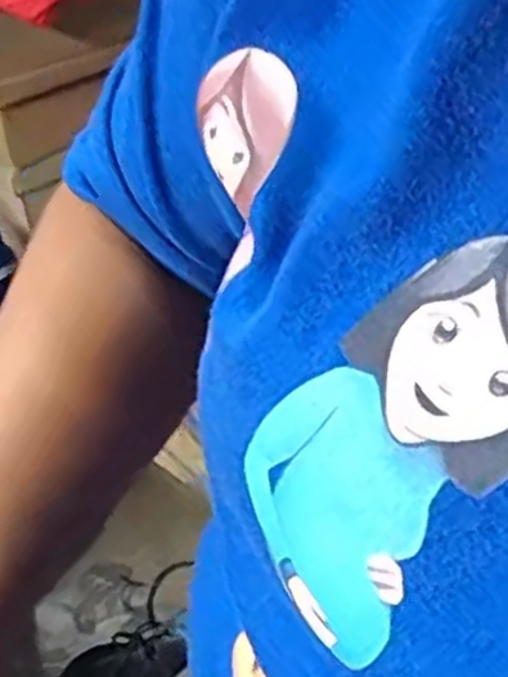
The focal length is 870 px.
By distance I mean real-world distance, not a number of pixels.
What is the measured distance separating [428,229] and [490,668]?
0.272ft

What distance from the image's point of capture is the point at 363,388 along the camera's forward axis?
0.173 m

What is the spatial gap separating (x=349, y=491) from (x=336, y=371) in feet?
0.079

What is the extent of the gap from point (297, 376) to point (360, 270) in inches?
1.00

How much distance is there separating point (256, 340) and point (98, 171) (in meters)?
0.154

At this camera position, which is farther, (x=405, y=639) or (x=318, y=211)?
(x=318, y=211)

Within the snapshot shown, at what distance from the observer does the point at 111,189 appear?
12.26 inches

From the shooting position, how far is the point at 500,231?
169 millimetres

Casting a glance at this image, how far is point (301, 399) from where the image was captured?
0.590 ft

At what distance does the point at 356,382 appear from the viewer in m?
0.174

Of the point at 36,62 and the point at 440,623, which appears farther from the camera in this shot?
the point at 36,62

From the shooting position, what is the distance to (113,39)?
3.600 ft

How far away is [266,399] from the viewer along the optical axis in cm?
18.6

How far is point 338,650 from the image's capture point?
17.2 cm

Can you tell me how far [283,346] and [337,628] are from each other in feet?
0.192

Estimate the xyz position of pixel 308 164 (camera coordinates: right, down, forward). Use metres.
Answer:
(0.012, -0.039, 0.200)

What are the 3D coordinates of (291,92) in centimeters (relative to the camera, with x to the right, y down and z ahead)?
(0.8, -5.7, 20.7)

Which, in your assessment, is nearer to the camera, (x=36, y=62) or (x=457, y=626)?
(x=457, y=626)

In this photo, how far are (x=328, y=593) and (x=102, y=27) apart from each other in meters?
1.019

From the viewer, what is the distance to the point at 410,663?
158mm

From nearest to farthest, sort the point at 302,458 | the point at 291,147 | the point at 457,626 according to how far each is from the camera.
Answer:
1. the point at 457,626
2. the point at 302,458
3. the point at 291,147

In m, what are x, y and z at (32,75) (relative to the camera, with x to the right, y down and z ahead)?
(-0.265, -0.313, 1.036)

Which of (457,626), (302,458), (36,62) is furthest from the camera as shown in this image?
(36,62)
